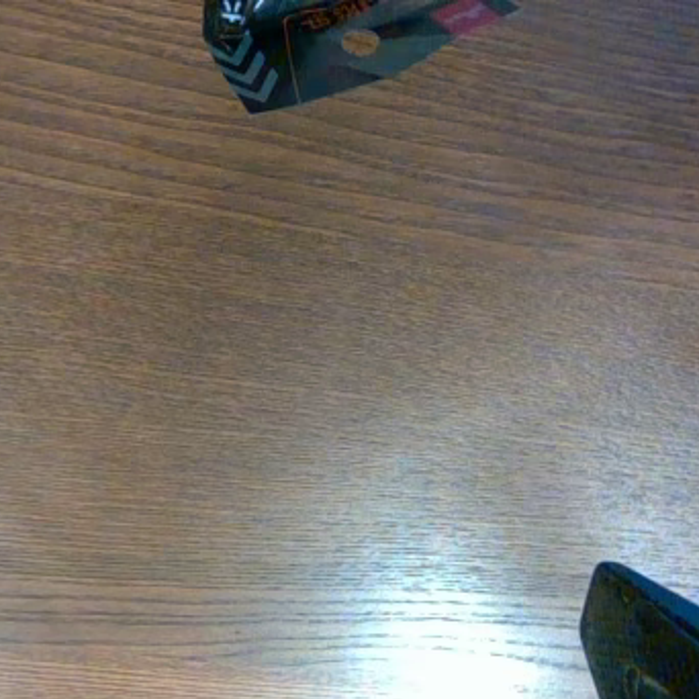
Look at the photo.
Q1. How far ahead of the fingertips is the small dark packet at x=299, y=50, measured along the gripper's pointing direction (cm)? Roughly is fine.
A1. Roughly 12 cm.

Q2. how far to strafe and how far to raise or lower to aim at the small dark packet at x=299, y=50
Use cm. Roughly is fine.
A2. 1 cm to the right / 7 cm up.

